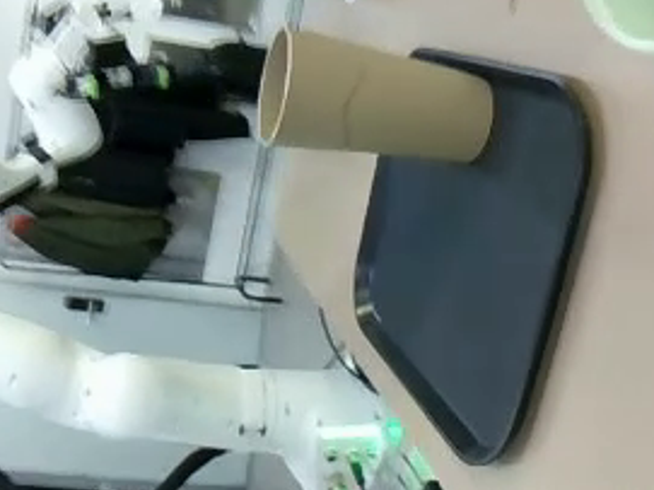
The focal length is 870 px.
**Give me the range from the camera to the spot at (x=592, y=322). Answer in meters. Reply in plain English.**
The camera is 0.48 m from the spot at (x=592, y=322).

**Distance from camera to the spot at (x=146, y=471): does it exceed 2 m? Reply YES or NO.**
YES

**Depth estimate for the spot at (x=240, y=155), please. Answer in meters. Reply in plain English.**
That's 4.49 m.

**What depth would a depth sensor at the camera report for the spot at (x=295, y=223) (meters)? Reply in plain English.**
Looks like 1.14 m.

